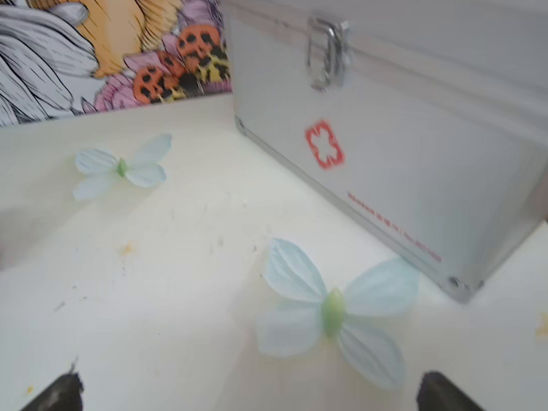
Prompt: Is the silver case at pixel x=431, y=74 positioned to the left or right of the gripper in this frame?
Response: Confirmed: right.

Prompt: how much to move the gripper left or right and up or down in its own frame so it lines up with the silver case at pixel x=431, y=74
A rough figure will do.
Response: It's 8 centimetres right and 6 centimetres up in the gripper's frame.

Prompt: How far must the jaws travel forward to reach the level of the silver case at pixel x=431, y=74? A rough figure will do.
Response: Close to 10 centimetres.

